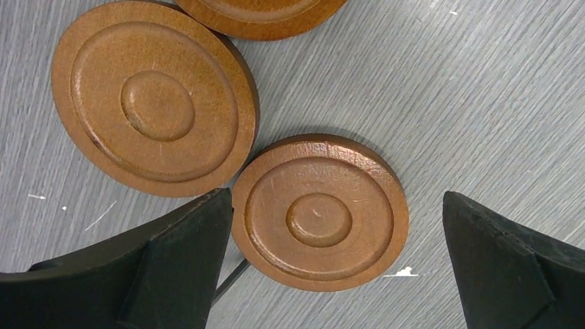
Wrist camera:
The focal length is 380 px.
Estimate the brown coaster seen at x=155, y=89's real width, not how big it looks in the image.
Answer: It measures about 10.9 cm.
